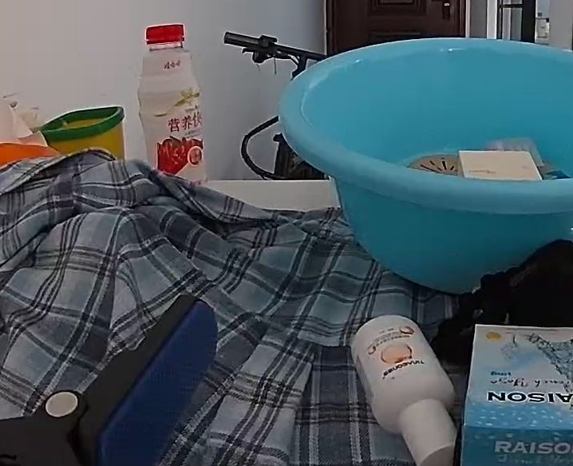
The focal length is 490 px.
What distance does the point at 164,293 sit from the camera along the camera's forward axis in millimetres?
296

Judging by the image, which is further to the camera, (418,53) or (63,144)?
(63,144)

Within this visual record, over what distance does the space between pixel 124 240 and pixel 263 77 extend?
2178mm

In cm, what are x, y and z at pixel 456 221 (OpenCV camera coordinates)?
(9.4, -0.5, 26.1)

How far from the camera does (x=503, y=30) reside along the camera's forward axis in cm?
272.8

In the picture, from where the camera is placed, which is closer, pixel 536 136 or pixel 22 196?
pixel 22 196

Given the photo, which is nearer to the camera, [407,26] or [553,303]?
[553,303]

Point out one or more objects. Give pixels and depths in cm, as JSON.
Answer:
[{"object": "rumpled blue plaid cloth", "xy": [24, 297], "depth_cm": 29.1}, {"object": "pale blue cardboard box", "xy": [533, 400], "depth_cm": 15.6}, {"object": "small white plastic bottle", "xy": [407, 385], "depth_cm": 20.6}]

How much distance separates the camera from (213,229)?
416mm

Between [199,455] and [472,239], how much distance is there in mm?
189

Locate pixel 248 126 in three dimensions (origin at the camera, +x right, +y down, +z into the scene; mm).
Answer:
(-179, -469, 2177)

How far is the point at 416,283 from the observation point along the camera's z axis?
34.0 cm

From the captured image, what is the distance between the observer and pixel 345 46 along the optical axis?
4.039 meters

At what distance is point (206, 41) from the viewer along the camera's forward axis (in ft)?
5.390

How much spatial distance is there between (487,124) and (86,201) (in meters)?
0.376

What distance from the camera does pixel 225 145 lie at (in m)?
1.907

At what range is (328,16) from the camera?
156.24 inches

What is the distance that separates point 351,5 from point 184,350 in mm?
4300
